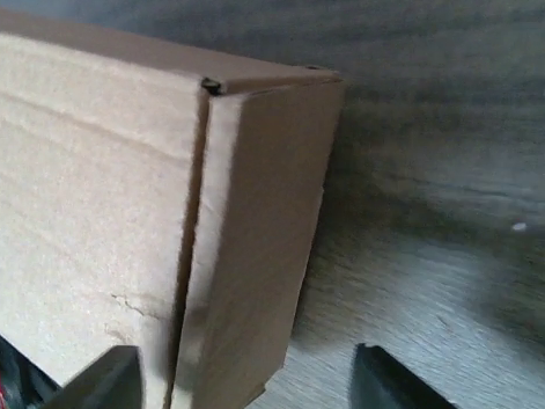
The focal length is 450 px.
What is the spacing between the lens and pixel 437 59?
106mm

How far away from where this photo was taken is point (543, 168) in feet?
0.312

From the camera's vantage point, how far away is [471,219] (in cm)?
10.6

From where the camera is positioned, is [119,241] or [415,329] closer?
[119,241]

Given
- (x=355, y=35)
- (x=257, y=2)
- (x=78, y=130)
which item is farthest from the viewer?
(x=257, y=2)

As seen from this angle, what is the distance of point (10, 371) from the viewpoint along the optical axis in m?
0.383

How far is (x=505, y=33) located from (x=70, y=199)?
3.97 inches

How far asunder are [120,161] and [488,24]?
8.2cm

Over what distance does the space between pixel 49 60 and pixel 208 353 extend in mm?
71

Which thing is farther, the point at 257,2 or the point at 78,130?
the point at 257,2

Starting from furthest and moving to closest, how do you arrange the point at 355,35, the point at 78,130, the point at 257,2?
the point at 257,2 > the point at 355,35 > the point at 78,130

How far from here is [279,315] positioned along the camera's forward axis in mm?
127

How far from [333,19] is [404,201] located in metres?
0.052

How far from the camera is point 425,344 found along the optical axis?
0.119 m

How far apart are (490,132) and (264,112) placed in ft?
0.172

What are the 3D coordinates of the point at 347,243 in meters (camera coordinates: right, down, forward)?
(0.021, 0.011, 0.130)

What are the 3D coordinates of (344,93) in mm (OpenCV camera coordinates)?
(19, -29, 121)

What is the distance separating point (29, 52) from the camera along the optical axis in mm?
97

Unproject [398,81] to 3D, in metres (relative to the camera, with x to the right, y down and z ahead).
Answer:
(0.031, -0.030, 0.113)

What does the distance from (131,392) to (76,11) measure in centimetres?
19.9

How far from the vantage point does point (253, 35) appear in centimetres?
14.2

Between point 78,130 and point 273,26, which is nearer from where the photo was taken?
point 78,130

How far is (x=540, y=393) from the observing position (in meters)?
0.102
